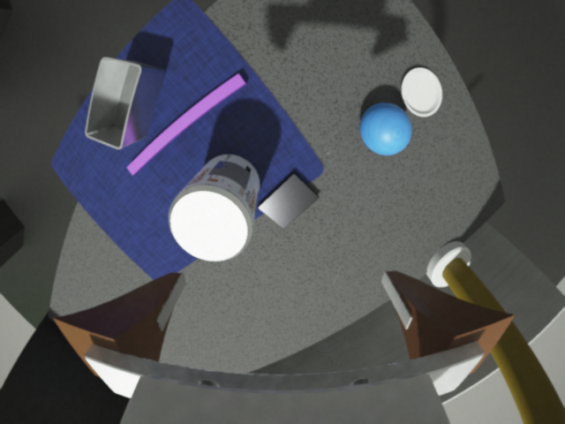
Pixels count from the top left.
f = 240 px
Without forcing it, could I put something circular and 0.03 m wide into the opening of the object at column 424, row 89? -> yes
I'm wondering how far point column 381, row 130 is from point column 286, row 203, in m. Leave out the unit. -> 0.14
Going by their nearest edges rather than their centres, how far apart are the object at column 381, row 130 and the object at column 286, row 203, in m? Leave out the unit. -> 0.08
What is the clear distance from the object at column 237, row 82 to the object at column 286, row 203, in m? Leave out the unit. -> 0.12
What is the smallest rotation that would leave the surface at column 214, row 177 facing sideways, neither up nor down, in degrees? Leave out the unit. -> 0
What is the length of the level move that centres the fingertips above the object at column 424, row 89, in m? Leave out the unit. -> 0.20
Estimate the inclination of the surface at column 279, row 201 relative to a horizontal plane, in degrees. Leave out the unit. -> 0
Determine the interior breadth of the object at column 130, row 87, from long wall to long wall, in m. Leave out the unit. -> 0.05
